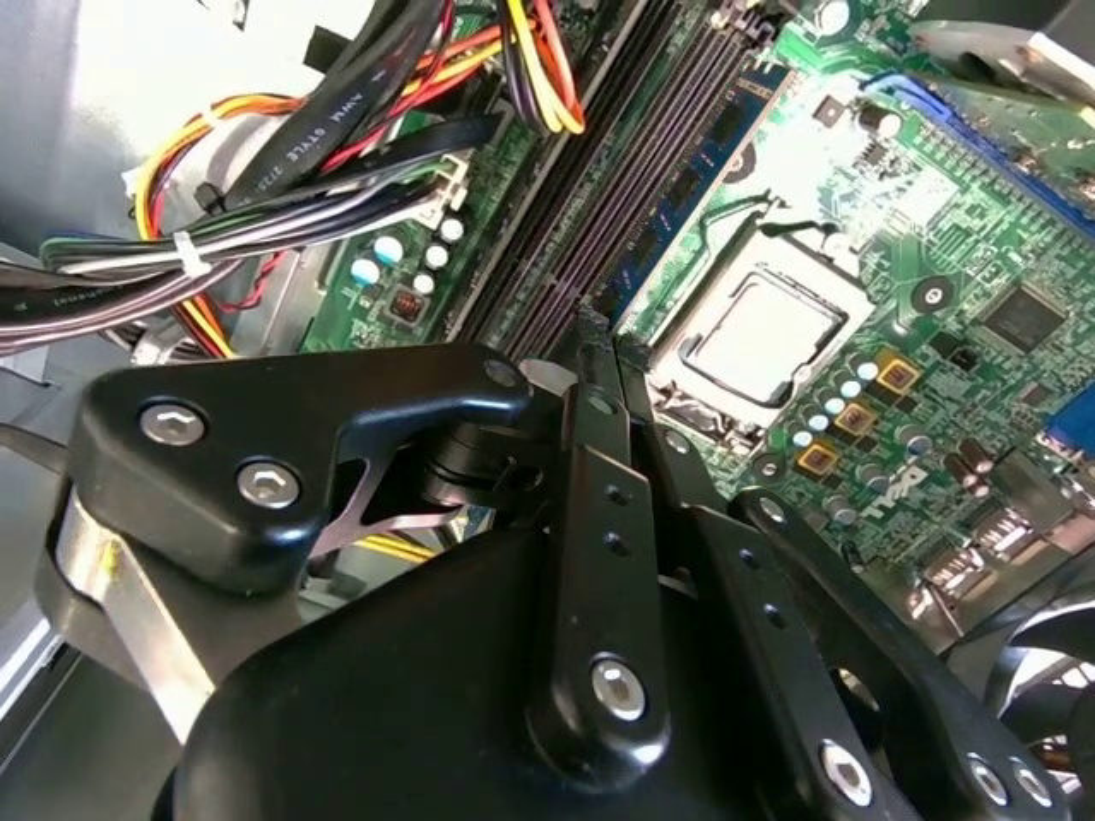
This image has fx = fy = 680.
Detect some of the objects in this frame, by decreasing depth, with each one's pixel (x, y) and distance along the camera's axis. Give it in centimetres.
- green motherboard: [981, 327]; 20.4 cm
- green motherboard: [399, 284]; 19.1 cm
- blue RAM stick: [753, 91]; 16.7 cm
- black cable bundle: [89, 286]; 12.9 cm
- yellow and red wire: [539, 41]; 11.0 cm
- black cable bundle: [377, 65]; 10.8 cm

